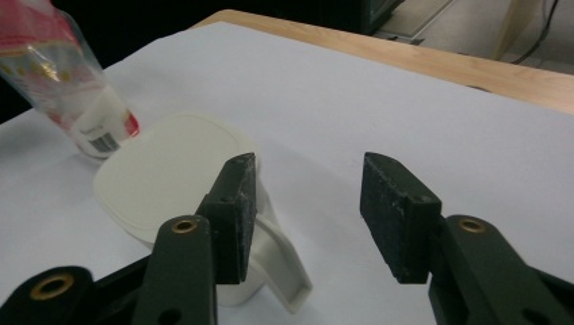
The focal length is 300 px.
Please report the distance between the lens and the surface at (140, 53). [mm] Its depth is about 540 mm.
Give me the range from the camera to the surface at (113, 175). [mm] Roughly 170 mm.
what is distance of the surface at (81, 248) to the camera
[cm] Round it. Approximately 27 cm.
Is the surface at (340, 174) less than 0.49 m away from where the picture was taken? Yes.
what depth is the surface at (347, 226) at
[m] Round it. Around 0.23 m.
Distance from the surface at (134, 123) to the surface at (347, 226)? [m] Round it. Around 0.24 m, point to point.
